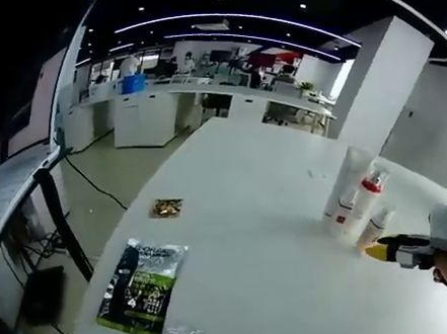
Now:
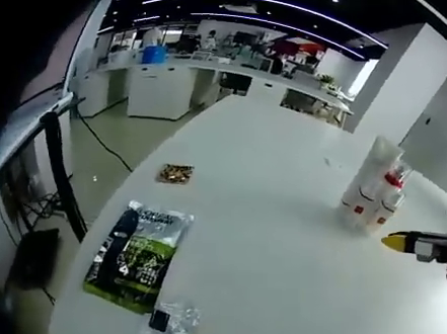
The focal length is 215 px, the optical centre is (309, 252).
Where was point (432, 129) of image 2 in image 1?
[415, 120]
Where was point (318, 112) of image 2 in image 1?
[303, 120]
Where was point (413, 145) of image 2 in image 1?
[398, 139]
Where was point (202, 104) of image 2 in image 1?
[187, 127]
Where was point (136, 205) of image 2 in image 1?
[134, 243]
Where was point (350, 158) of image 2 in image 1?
[333, 166]
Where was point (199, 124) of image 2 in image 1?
[185, 155]
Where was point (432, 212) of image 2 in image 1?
[421, 204]
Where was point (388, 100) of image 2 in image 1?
[369, 99]
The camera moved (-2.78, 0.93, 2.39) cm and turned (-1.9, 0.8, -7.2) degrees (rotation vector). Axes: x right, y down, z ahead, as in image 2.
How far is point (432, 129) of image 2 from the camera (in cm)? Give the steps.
In image 1: (415, 120)
Lens distortion: too large to triangulate
Depth by eye: about 252.5 cm
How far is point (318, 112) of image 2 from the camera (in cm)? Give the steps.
In image 1: (303, 120)
Lens distortion: too large to triangulate
Depth by eye: about 288.0 cm
